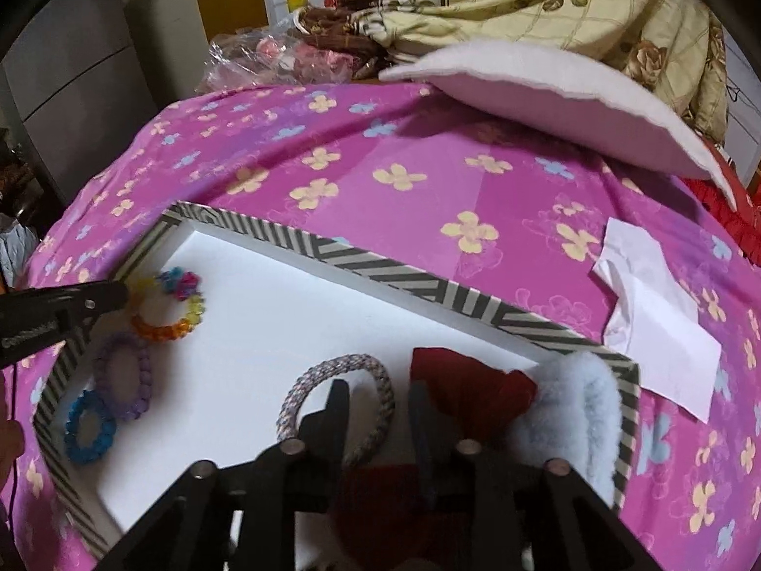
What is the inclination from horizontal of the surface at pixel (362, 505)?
around 11°
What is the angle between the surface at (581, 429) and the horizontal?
around 10°
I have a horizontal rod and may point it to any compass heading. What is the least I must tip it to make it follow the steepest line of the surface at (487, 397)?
around 41°
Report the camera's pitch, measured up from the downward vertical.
around 35°
